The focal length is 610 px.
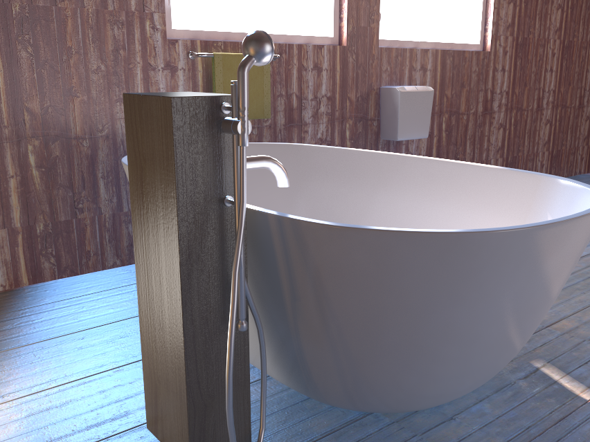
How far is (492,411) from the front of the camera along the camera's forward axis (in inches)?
73.2

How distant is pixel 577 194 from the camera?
198 cm

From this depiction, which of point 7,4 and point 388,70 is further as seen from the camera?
point 388,70

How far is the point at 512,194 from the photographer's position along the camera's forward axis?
2.28 m

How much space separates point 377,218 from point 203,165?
1.45m

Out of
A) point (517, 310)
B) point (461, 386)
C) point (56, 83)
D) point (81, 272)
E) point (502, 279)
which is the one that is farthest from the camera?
point (81, 272)

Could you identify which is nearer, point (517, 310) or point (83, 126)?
point (517, 310)

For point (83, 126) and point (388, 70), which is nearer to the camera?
point (83, 126)

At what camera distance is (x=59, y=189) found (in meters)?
3.02

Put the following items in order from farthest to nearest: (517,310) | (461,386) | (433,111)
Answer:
(433,111)
(461,386)
(517,310)

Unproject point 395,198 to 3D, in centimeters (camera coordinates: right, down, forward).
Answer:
(44, -10, 271)

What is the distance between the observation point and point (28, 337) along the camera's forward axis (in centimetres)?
241

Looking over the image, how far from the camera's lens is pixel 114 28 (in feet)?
9.97

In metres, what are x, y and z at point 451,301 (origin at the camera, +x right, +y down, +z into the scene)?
(0.39, 0.20, 1.50)

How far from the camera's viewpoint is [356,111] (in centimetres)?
412

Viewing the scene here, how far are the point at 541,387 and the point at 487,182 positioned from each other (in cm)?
79

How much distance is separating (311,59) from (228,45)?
0.60 m

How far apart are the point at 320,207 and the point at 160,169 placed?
1592 millimetres

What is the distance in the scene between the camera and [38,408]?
6.24 feet

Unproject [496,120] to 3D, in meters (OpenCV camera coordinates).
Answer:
(1.68, -0.84, 5.10)

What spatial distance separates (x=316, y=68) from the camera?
3.84m

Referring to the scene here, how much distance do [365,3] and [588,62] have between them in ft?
9.92

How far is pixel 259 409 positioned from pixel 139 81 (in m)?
1.94
